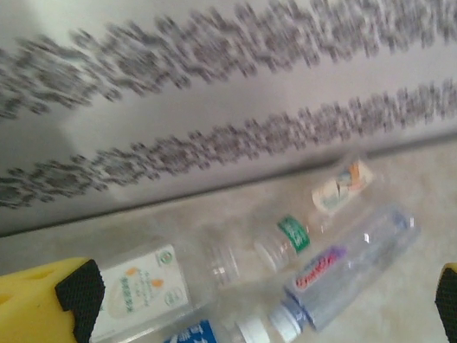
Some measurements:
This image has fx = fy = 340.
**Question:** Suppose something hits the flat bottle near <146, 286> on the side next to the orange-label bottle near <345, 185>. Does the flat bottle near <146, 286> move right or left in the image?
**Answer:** left

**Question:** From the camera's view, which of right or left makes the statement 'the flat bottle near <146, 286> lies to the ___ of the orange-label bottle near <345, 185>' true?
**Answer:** left

